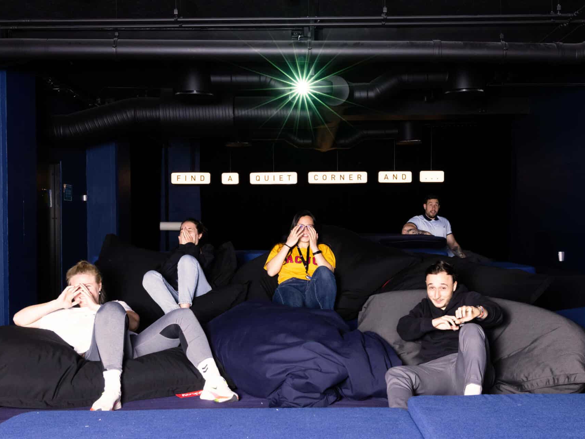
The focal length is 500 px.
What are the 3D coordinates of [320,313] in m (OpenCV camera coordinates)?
(0.16, 0.54, 2.84)

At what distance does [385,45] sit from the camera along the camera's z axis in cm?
474

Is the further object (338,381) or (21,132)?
(21,132)

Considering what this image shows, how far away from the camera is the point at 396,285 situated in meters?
3.24

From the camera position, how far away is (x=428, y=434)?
1.35 meters

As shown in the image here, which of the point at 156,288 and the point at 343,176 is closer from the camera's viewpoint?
the point at 156,288

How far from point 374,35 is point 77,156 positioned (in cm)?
474

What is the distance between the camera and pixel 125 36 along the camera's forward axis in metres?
5.85

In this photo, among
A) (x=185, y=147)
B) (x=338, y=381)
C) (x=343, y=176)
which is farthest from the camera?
(x=185, y=147)

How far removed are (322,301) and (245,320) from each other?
651mm

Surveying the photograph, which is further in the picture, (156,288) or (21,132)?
(21,132)

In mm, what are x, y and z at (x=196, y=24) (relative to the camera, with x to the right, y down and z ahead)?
(-896, -1820, 4683)

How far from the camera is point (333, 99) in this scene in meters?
6.41

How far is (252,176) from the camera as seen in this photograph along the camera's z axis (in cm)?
950

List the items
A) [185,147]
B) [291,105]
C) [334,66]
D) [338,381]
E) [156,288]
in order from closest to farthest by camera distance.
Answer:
[338,381] < [156,288] < [334,66] < [291,105] < [185,147]

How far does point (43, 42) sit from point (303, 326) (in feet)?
12.7

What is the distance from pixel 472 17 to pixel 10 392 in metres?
4.47

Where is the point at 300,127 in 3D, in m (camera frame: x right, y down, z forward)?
(0.15, -1.70, 9.30)

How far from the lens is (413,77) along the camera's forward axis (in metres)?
5.82

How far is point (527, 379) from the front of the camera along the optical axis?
2280 mm

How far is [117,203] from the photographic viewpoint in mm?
8121

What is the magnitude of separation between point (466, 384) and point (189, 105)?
541 cm

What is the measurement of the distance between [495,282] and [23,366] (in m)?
2.59
